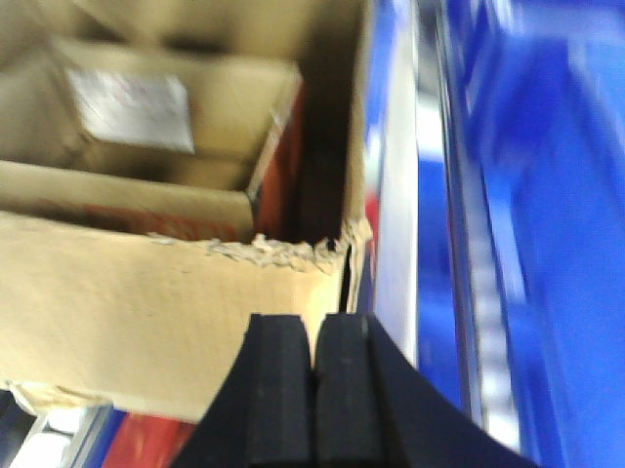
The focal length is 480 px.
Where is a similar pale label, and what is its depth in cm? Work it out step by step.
Location: (133, 109)
Endpoints: (74, 104), (189, 115)
Size in the image = sqrt((189 - 74)^2 + (115 - 104)^2) = 116 px
Real size: about 10.7 cm
Distance = focal length * real size / size in the image = 480 * 10.7 / 116 = 44.3 cm
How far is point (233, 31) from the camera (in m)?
0.451
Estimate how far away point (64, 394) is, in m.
0.306
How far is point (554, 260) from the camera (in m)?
0.399
